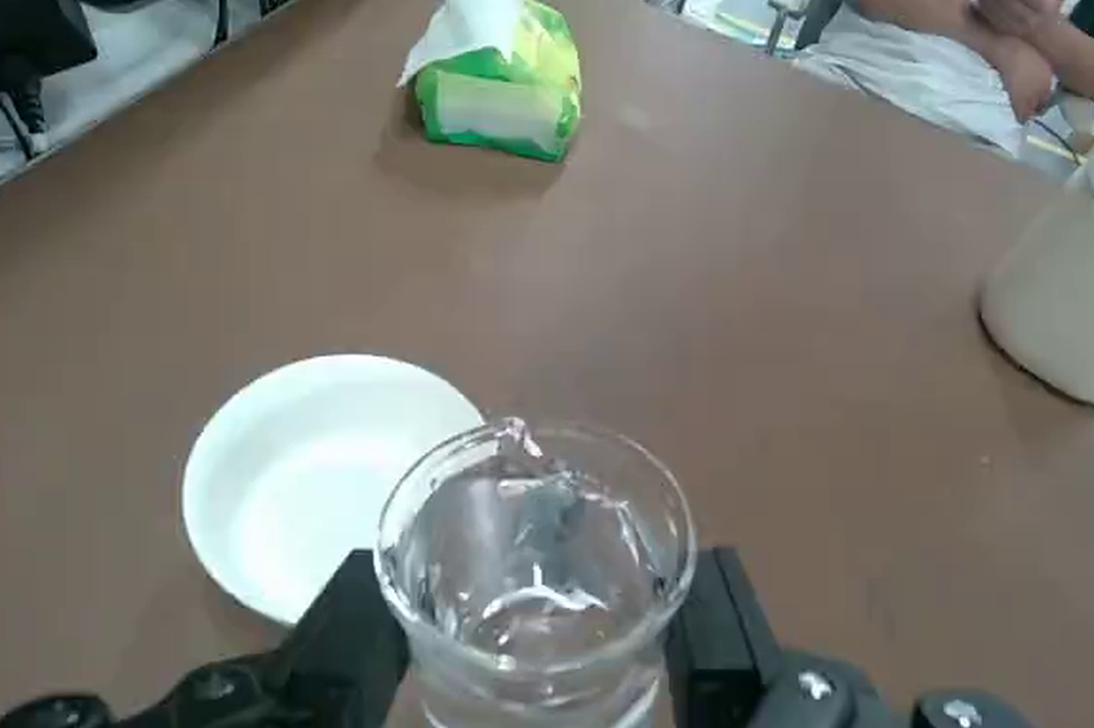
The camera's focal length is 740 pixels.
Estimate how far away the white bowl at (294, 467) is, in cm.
29.1
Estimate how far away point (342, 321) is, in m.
0.392
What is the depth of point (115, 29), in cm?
51.3
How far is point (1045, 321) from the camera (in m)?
0.486
